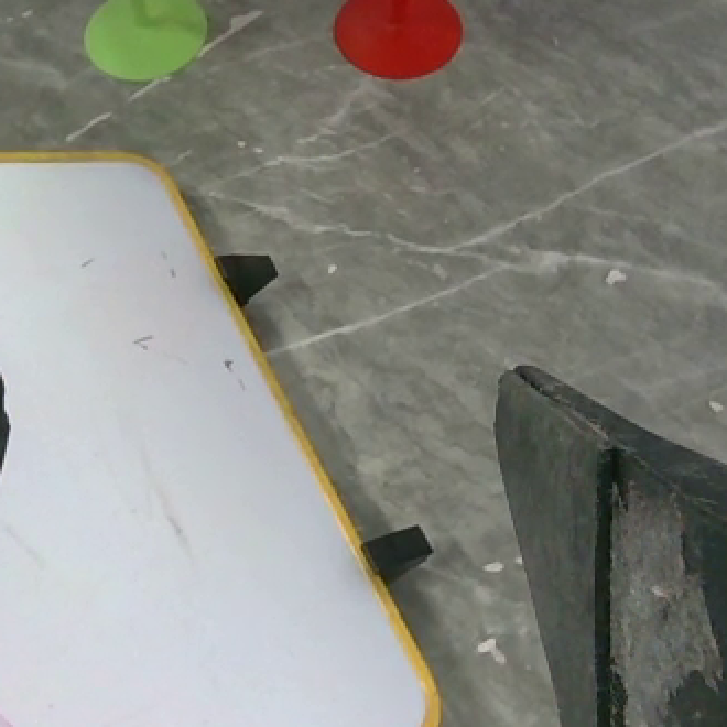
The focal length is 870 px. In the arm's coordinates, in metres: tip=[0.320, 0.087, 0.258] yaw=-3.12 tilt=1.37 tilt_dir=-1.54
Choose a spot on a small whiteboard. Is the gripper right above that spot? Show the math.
Small whiteboard: at (181, 639)
Spot straight below the gripper: (309, 572)
Error right in the image ~ -0.043 m
Error up in the image ~ -0.027 m
Image right, in the arm's axes = (cos(yaw), sin(yaw)) = (cos(-3.12), sin(-3.12)) = (-1.000, -0.022)
Image up, in the arm's axes = (-sin(yaw), cos(yaw)) = (0.022, -1.000)
Move = error right * image right + error up * image up = -0.043 * (-1.000, -0.022) + (-0.027) * (0.022, -1.000) = (0.042, 0.028) m
Target = tip + move = (0.320, 0.087) + (0.042, 0.028) = (0.362, 0.115) m
Length of the move = sqrt(0.042**2 + 0.028**2) = 0.050 m
Lined up (within 0.02 m)? 0.050 >= 0.02, so no
